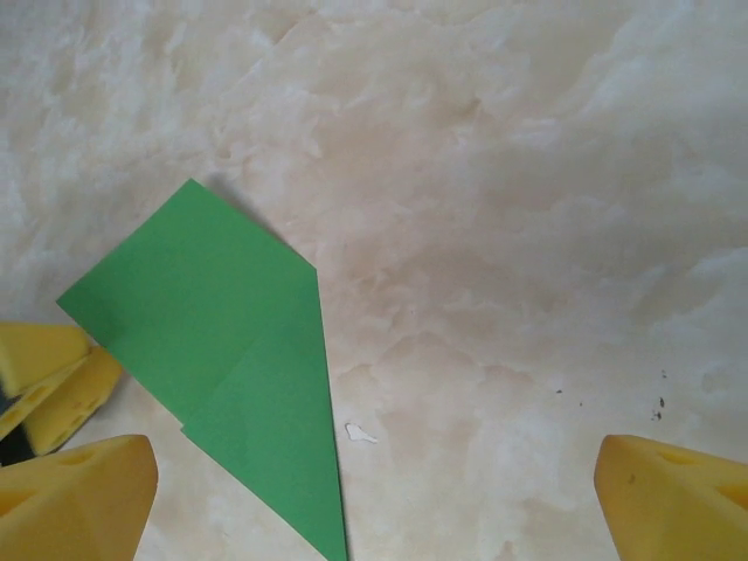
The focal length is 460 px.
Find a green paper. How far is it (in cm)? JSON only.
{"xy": [201, 303], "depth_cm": 23.6}
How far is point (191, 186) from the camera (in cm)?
26.1
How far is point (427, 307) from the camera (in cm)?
20.0
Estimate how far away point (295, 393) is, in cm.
21.4
